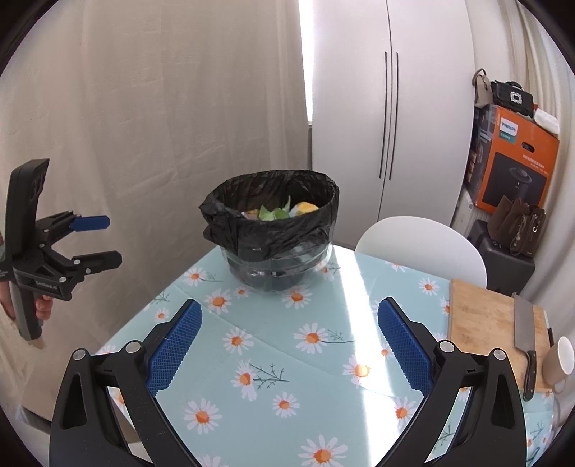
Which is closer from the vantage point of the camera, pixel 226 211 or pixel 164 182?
pixel 226 211

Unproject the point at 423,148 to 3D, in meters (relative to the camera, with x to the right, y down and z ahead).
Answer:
(0.775, -0.512, 1.007)

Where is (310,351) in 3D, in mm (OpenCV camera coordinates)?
(40, 188, 333)

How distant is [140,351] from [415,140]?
4.482ft

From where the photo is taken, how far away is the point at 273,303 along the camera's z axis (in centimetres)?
42.2

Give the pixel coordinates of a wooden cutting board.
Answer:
(492, 316)

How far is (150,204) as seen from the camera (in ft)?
1.857

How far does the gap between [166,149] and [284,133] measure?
2.211ft

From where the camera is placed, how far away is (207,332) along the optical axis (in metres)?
0.368

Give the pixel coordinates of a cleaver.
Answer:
(525,338)

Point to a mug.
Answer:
(559, 359)

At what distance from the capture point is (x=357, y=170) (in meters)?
1.307

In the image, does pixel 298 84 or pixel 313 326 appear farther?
pixel 298 84

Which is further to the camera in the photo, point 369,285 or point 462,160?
point 462,160

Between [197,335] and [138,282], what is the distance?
38.2 centimetres

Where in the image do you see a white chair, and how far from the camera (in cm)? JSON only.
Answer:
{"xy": [421, 244], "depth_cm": 51.1}

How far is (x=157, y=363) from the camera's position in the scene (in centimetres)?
6.4

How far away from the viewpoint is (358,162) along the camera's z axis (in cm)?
127.4

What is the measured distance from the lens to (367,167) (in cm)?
125.6

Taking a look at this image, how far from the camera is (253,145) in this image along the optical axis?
899 mm

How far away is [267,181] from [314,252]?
0.225 metres
